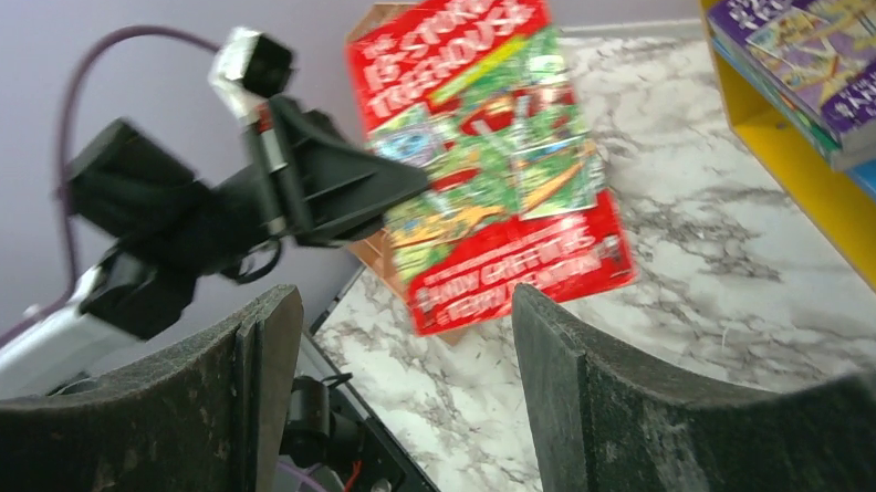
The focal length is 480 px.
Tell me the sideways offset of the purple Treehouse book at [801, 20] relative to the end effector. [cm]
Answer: right by 29.9 cm
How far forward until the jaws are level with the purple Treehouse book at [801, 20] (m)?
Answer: 0.280 m
